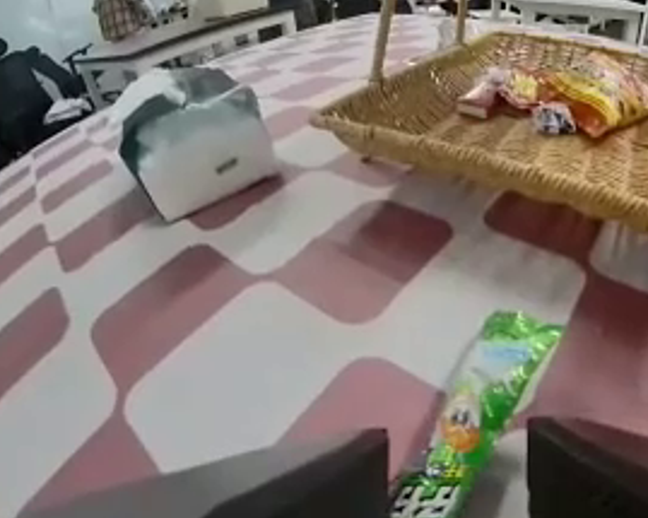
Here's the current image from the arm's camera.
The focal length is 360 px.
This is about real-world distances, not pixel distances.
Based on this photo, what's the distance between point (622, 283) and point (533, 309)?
1.9 inches

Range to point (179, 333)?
7.1 inches

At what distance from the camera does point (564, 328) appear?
4.9 inches

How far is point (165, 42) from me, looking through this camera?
49.7 inches

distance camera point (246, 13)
58.5 inches

